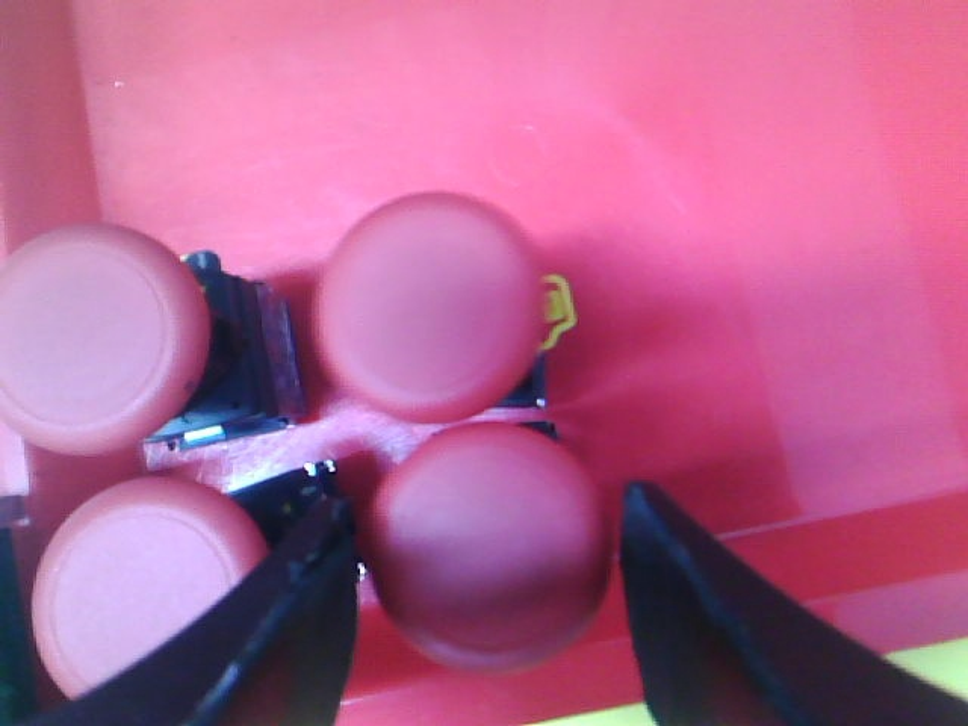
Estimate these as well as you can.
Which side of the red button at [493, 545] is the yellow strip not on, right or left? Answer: Left
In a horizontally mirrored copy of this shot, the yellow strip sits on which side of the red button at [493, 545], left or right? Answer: Left
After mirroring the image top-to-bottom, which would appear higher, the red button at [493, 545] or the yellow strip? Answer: The yellow strip
